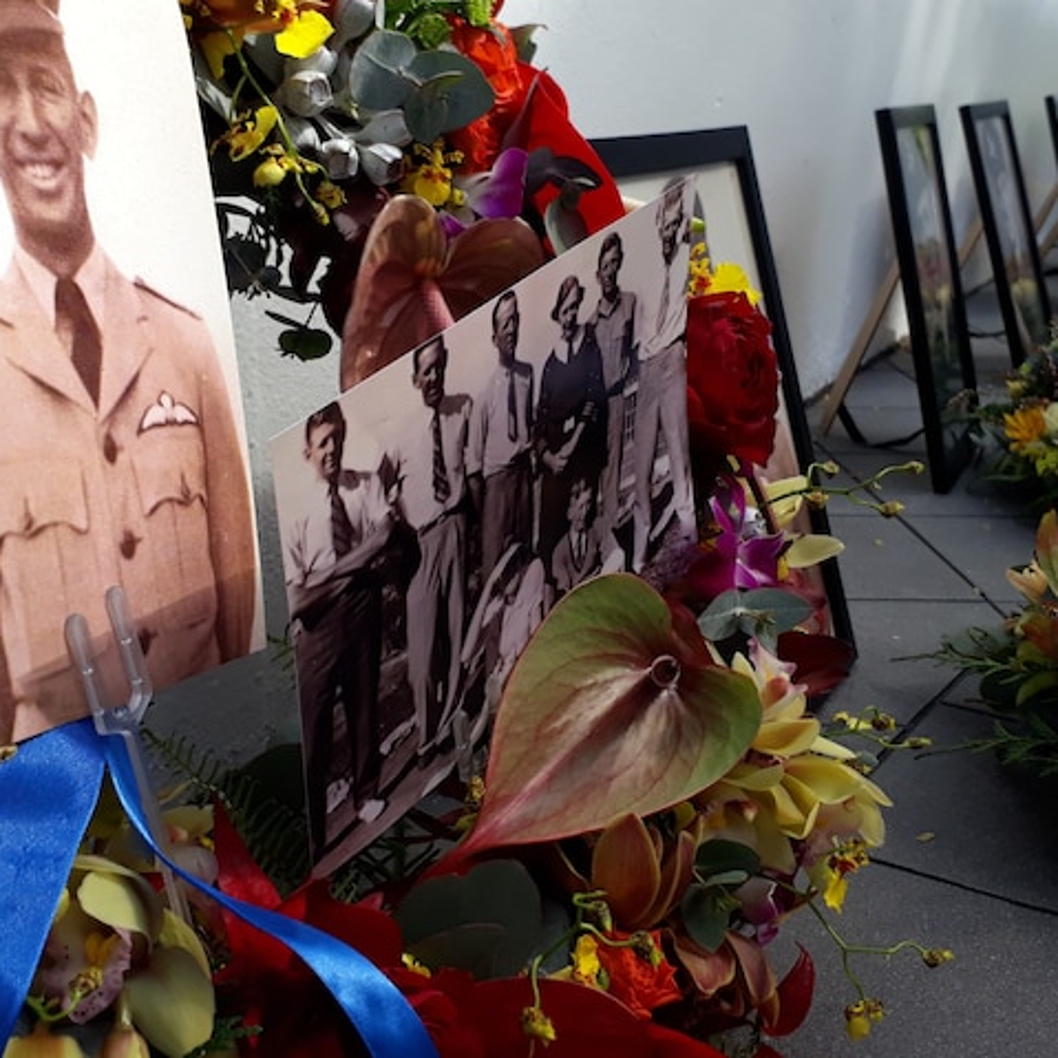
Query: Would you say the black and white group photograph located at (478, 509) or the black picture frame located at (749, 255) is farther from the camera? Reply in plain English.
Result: Farther: the black picture frame
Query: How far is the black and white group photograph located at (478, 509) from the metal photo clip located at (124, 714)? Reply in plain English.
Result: Around 10.9cm.
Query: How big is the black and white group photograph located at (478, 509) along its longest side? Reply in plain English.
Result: 18.1cm, roughly.
